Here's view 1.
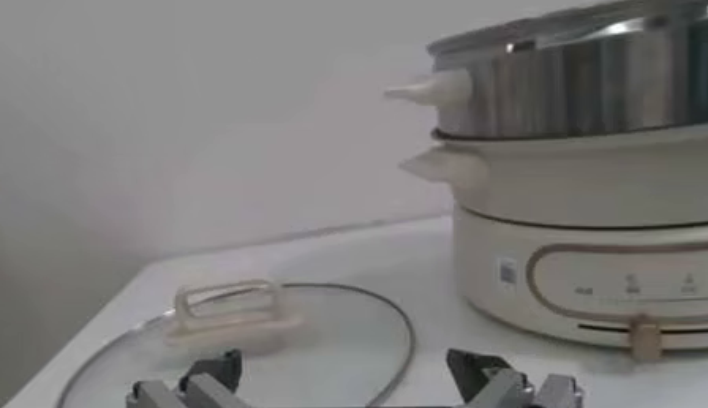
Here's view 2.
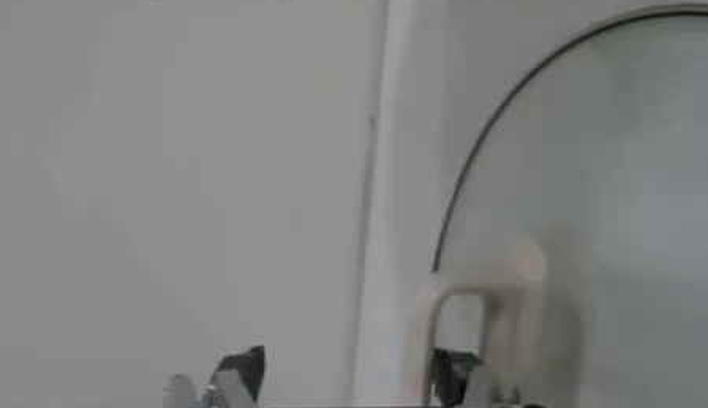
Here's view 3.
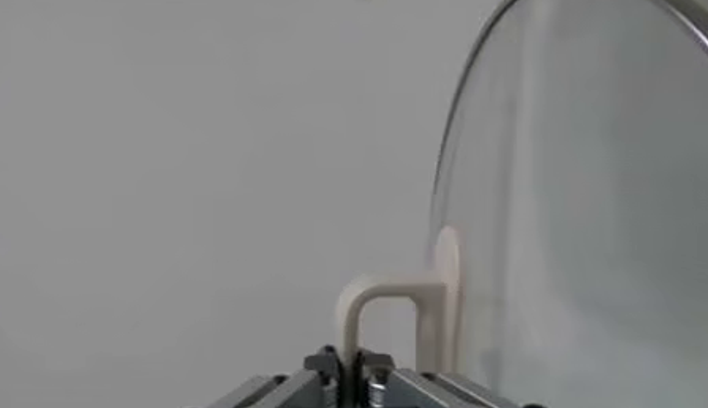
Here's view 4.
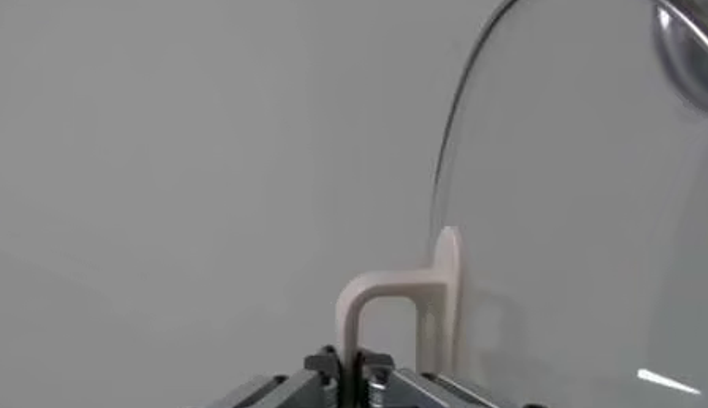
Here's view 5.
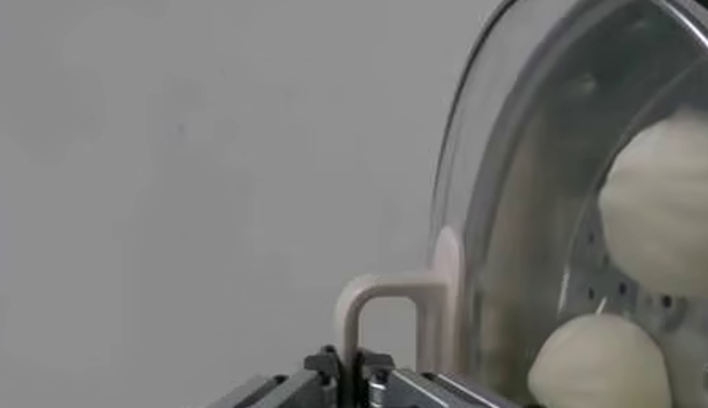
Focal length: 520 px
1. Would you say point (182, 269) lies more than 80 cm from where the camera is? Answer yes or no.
No
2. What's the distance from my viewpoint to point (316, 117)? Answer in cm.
49.9 cm
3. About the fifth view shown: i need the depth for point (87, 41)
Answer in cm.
46.4 cm
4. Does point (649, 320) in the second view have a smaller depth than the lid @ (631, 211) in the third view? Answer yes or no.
Yes
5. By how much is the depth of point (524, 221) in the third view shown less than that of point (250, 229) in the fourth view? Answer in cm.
8.1 cm
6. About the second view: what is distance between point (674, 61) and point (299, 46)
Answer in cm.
40.5 cm
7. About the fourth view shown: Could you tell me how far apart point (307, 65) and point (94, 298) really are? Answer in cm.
35.5 cm
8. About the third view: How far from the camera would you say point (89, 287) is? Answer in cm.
52.5 cm
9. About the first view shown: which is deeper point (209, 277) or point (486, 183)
Point (209, 277)
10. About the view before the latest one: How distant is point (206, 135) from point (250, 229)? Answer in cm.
11.3 cm
